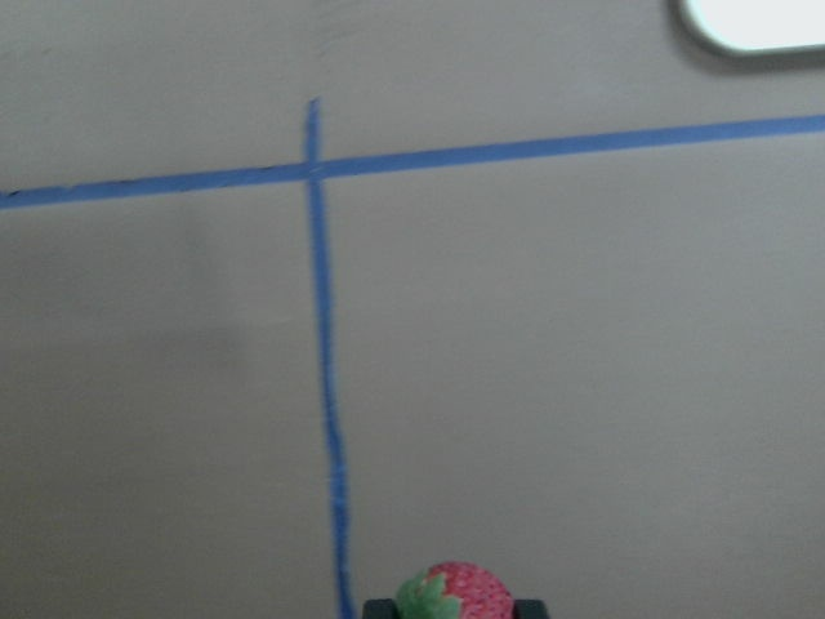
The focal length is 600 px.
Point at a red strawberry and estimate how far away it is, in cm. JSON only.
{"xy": [454, 589], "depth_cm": 14.4}
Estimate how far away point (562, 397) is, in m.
0.330
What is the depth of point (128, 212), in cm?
32.9
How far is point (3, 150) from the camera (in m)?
0.329
